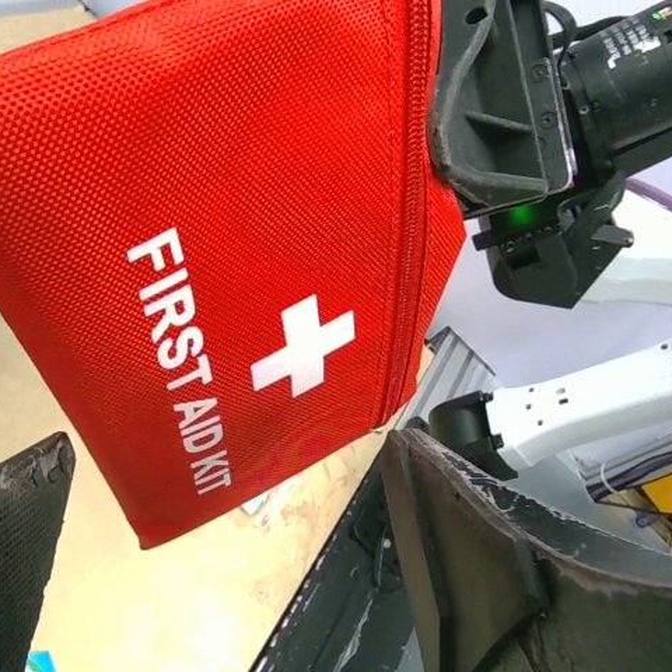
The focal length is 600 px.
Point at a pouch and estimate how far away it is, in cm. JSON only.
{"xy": [168, 164], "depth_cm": 11.4}
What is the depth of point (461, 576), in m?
0.109
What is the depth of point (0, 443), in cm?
47.2
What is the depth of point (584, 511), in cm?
80.6
